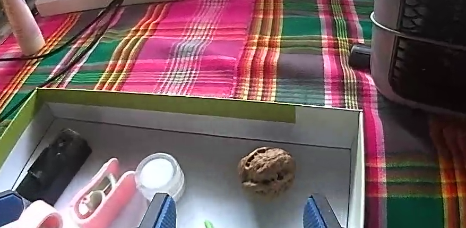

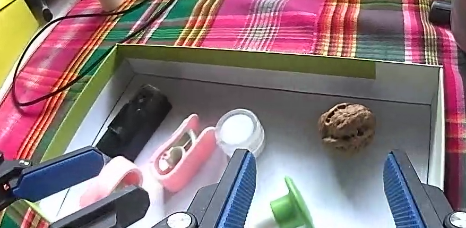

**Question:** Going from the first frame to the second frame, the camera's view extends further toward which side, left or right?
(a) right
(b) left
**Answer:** b

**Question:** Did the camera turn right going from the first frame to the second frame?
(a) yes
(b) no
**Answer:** b

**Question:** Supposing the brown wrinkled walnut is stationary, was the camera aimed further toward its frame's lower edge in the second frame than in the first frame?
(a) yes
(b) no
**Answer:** a

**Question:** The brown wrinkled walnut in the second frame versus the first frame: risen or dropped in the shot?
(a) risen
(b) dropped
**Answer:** a

